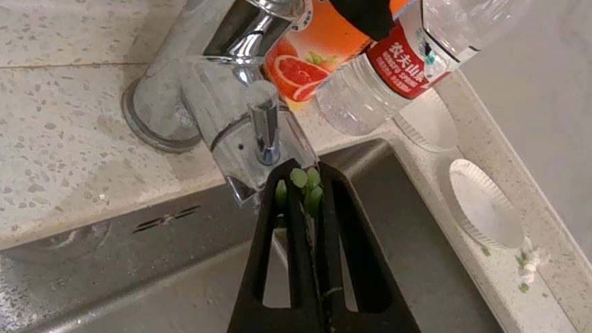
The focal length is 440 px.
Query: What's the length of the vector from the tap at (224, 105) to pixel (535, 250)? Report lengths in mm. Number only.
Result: 421
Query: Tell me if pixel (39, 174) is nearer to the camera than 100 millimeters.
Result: no
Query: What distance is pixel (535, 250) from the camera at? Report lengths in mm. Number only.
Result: 478
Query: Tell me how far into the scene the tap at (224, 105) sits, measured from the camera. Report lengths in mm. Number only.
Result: 196
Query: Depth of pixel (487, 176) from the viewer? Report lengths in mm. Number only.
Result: 499
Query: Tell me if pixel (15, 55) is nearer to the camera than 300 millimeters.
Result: yes
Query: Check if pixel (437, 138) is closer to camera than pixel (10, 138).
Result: no
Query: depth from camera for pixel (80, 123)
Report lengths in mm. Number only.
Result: 218
